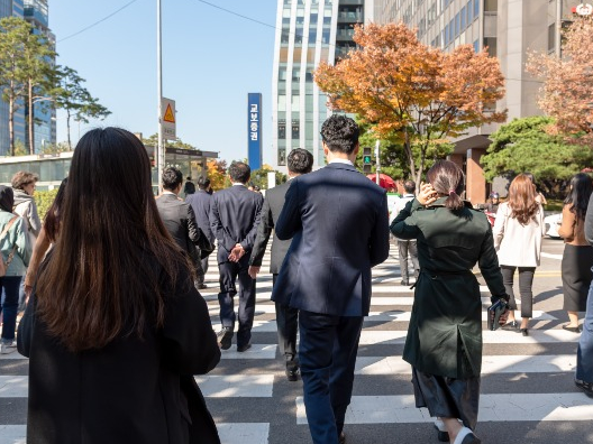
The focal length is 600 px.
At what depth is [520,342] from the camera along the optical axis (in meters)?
6.45

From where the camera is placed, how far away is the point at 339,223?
11.1 feet

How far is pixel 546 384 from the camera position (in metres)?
5.00

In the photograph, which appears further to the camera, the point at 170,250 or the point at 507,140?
the point at 507,140

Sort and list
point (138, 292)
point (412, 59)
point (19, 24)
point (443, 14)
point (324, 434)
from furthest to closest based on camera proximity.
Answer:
point (443, 14) → point (19, 24) → point (412, 59) → point (324, 434) → point (138, 292)

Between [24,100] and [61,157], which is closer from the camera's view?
[61,157]

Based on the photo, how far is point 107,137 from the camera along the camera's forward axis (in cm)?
173

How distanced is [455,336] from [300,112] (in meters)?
75.4

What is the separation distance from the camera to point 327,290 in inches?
132

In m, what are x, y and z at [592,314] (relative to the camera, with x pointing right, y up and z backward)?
(2.17, -0.68, -4.34)

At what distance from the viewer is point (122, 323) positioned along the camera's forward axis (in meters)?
1.66

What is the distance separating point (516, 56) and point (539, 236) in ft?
96.8

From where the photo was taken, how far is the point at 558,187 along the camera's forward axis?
31.5 m

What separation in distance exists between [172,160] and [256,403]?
24.2 m

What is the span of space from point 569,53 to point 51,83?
29.6m

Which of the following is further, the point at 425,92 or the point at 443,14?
the point at 443,14

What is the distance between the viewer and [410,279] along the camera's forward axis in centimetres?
1135

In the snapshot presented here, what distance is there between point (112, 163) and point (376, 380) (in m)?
4.02

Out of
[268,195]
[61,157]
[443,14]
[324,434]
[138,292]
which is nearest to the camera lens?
[138,292]

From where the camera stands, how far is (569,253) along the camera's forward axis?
657 centimetres

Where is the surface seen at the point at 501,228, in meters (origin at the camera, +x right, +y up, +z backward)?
(2.43, -0.07, -7.06)

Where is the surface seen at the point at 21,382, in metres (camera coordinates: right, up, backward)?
(-2.36, -1.39, -5.23)

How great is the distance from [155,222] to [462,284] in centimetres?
231
